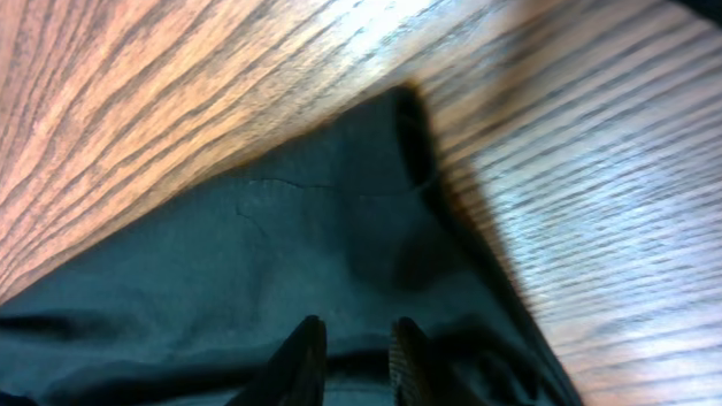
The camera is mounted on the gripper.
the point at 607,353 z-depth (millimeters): 127
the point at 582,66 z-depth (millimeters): 81
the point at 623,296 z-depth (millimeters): 112
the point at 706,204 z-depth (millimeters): 90
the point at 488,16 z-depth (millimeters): 81
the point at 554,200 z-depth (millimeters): 101
